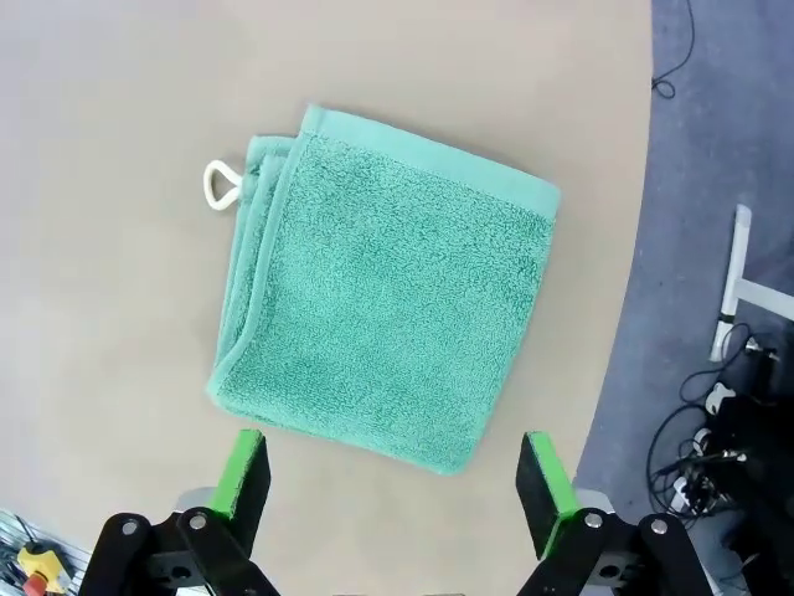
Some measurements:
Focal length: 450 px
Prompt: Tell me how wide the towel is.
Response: 0.179 m.

